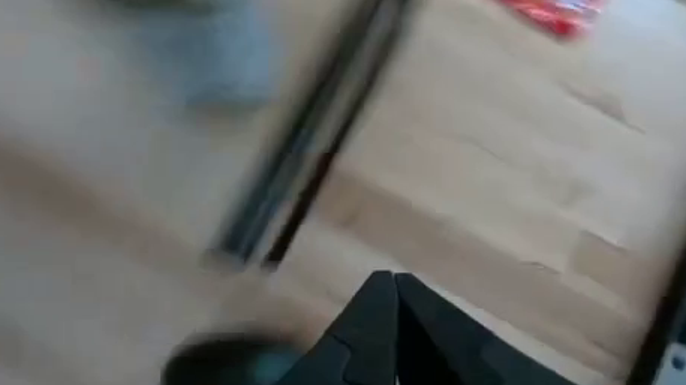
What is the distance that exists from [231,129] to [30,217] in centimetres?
15.1

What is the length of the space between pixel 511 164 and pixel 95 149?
30.0cm

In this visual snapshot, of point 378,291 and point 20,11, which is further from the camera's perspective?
point 20,11

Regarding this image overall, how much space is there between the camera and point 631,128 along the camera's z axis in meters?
0.364

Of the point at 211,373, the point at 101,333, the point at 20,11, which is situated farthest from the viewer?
the point at 20,11

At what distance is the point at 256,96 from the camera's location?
0.358 m

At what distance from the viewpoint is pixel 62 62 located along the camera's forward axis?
14.03 inches

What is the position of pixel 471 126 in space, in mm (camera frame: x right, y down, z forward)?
(95, -49, 360)

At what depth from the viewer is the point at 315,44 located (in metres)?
0.366

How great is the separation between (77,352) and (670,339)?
15.82 inches

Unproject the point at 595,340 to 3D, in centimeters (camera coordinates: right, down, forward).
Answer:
(17.8, 10.5, 33.5)

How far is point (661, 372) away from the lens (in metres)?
0.309

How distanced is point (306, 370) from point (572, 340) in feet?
1.080

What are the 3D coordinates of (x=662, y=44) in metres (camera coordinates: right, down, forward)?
(0.250, -0.116, 0.377)

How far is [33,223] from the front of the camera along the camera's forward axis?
1.100 ft

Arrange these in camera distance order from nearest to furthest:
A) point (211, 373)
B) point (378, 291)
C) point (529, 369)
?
1. point (529, 369)
2. point (378, 291)
3. point (211, 373)

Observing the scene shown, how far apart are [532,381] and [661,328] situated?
345 mm

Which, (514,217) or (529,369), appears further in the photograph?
(514,217)

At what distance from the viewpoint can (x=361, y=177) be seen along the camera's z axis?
1.149 feet

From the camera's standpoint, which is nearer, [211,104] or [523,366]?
[523,366]

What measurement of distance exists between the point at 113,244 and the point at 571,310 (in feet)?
1.066

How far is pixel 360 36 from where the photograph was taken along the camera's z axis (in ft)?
1.210

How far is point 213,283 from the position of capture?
1.093 feet
